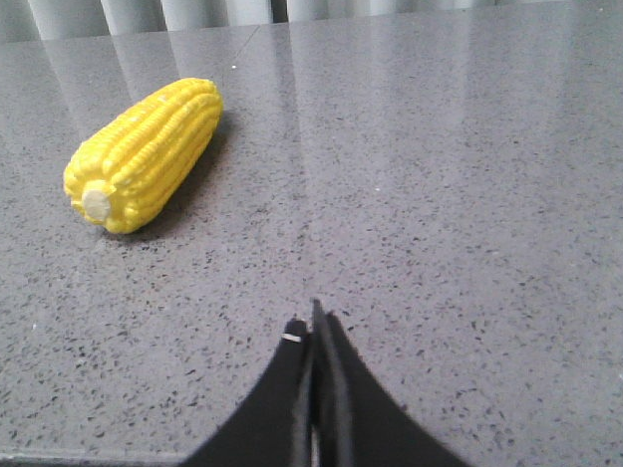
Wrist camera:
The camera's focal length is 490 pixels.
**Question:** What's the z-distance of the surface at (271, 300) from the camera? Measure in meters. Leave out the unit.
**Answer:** 0.212

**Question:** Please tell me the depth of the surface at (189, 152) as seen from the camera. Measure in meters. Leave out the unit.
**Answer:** 0.291

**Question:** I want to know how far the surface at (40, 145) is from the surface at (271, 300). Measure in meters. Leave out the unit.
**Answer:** 0.274

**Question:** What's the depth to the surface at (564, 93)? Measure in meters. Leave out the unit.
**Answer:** 0.375

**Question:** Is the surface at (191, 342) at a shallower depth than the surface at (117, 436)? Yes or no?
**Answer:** no

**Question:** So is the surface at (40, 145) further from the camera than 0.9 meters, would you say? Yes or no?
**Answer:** no

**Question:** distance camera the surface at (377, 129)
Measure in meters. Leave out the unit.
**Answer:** 0.351

